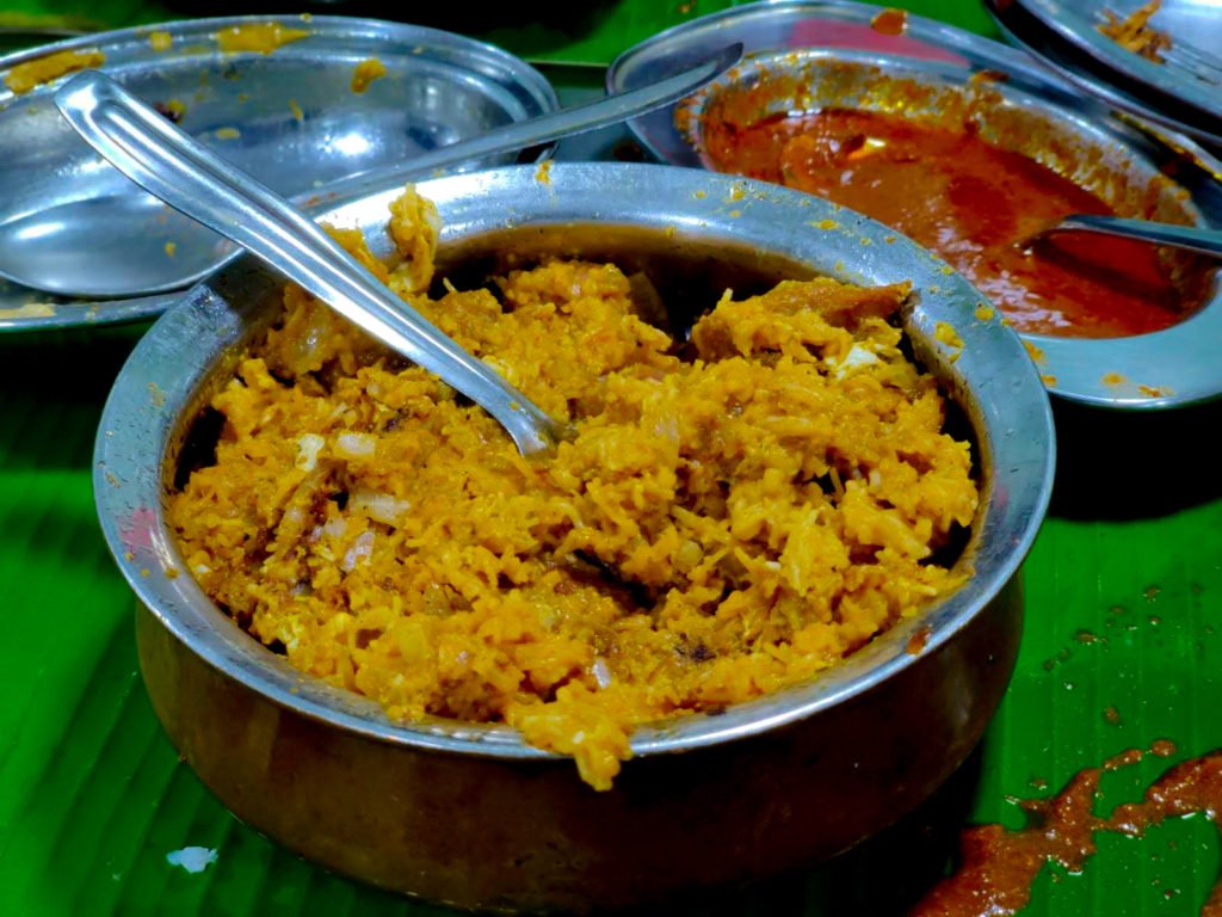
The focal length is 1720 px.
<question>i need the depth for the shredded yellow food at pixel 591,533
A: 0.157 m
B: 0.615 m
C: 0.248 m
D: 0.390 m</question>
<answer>C</answer>
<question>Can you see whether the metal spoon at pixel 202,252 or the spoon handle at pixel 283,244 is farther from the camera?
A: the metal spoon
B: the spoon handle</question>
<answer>A</answer>
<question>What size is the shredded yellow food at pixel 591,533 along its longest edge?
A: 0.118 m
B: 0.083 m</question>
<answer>A</answer>
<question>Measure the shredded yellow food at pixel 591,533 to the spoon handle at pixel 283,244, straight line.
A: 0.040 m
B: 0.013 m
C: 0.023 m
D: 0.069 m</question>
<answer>D</answer>
